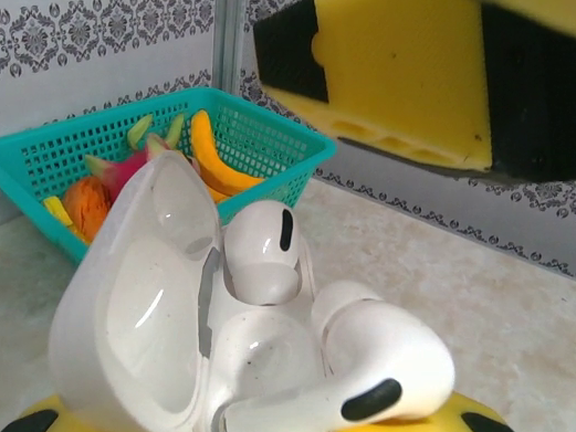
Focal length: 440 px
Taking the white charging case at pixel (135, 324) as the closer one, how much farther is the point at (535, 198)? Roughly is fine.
0.57 m
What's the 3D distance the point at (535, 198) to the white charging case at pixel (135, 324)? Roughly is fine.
0.68 m
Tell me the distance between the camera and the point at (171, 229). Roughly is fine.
0.08 m
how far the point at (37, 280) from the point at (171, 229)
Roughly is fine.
0.44 m
